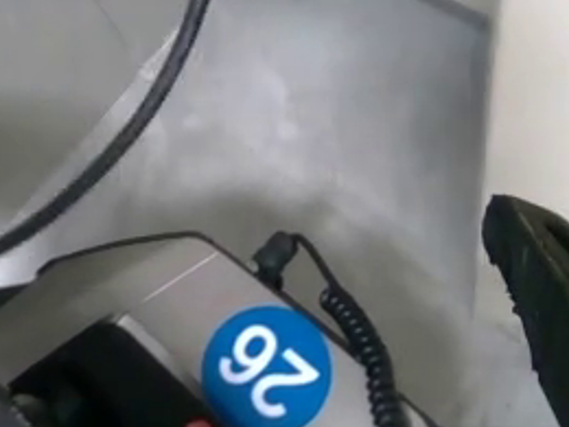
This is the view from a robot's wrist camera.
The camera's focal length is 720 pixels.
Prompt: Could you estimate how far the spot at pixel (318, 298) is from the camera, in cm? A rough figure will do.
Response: 68 centimetres or so.

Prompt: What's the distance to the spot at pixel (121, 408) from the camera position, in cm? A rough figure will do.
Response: It's about 59 centimetres away.

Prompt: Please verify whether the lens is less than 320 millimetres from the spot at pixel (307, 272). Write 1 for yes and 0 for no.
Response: 0

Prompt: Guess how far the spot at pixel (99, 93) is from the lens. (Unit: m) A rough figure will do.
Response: I'd say 0.89 metres.

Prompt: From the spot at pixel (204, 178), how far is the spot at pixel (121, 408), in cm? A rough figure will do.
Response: roughly 34 centimetres

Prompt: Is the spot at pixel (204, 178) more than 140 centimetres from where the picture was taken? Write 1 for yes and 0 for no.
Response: 0

